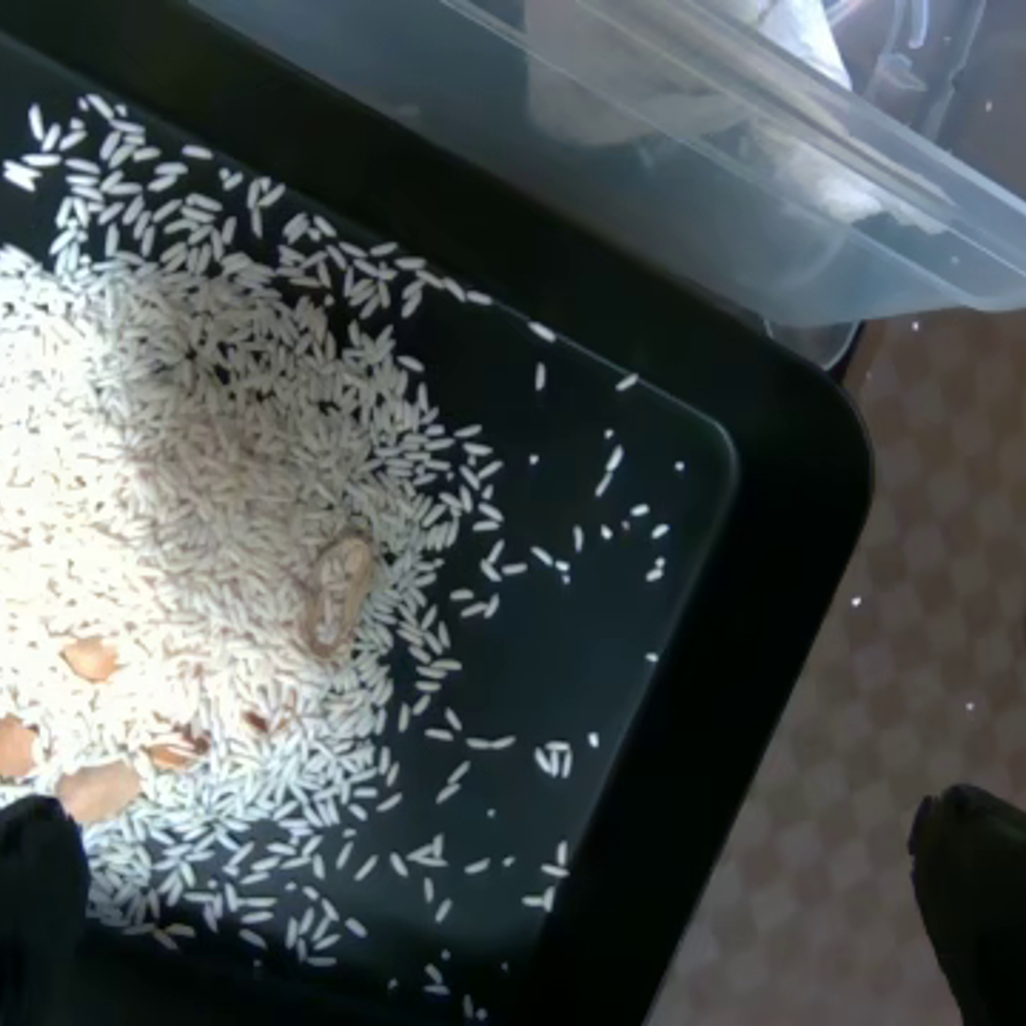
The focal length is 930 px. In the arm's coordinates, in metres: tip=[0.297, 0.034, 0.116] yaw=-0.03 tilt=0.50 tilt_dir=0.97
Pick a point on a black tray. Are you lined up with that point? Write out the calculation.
Black tray: pixel (138, 47)
Where the gripper would land: (335, 640)
Offset right in the picture ≈ -0.043 m
Offset up in the picture ≈ 0.122 m
Picture right, in the arm's axes = (cos(yaw), sin(yaw)) = (cos(-0.03), sin(-0.03)) = (1.000, -0.030)
Picture up, in the arm's axes = (-sin(yaw), cos(yaw)) = (0.030, 1.000)
Move = offset right × picture right + offset up × picture up = -0.043 × (1.000, -0.030) + 0.122 × (0.030, 1.000) = (-0.039, 0.123) m
Target = tip + move = (0.297, 0.034) + (-0.039, 0.123) = (0.258, 0.157) m
Distance to move = √((-0.039)² + 0.123²) = 0.129 m
Lined up (within 0.02 m)? 0.129 ≥ 0.02, so no
